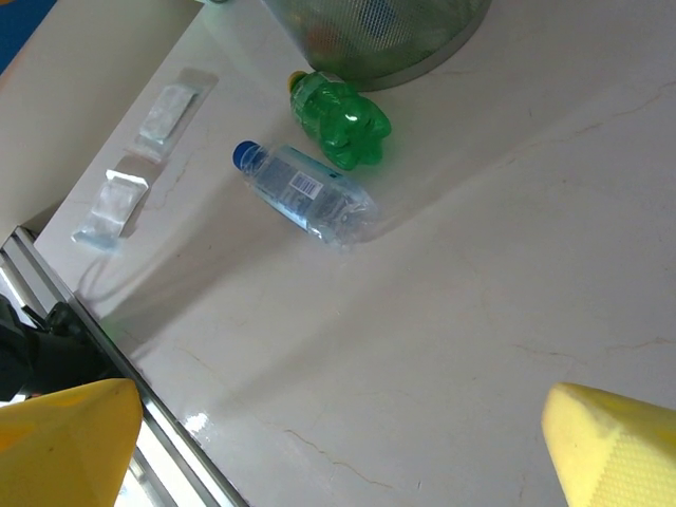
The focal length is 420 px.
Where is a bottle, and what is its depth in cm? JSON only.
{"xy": [349, 126], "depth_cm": 34.3}
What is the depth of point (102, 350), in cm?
45.8
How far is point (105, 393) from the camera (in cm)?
8.3
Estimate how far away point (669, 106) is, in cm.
30.2
